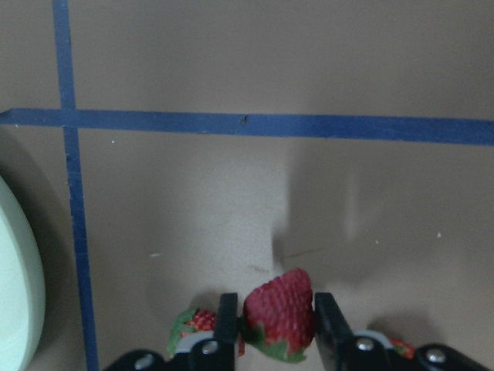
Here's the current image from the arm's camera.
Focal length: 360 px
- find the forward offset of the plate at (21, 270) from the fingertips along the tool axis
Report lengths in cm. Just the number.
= 2.9
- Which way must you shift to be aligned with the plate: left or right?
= left
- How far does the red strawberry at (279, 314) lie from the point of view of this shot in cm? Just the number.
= 13.8
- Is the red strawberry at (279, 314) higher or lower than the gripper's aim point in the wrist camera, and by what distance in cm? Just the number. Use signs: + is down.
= -1.1
